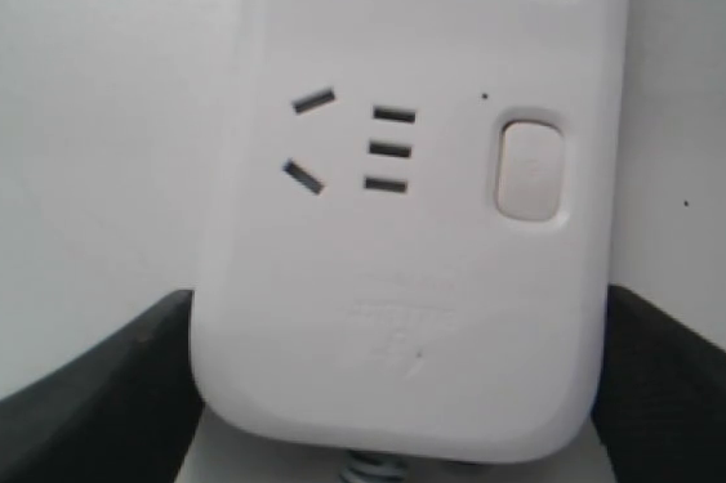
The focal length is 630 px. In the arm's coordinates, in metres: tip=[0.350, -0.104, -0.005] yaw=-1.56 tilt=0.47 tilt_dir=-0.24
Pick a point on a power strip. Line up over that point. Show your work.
Power strip: pixel (408, 298)
Where the gripper would land: (401, 359)
Gap right in the picture ≈ -0.001 m
Gap up in the picture ≈ 0.013 m
Picture right, in the arm's axes = (cos(yaw), sin(yaw)) = (cos(-1.56), sin(-1.56)) = (0.011, -1.000)
Picture up, in the arm's axes = (-sin(yaw), cos(yaw)) = (1.000, 0.011)
Move = gap right × picture right + gap up × picture up = -0.001 × (0.011, -1.000) + 0.013 × (1.000, 0.011) = (0.013, 0.001) m
Goal = tip + move = (0.350, -0.104) + (0.013, 0.001) = (0.363, -0.103) m
Distance to move = √(0.013² + 0.001²) = 0.013 m
Lined up before moving (within 0.02 m)? 0.013 < 0.02, so yes
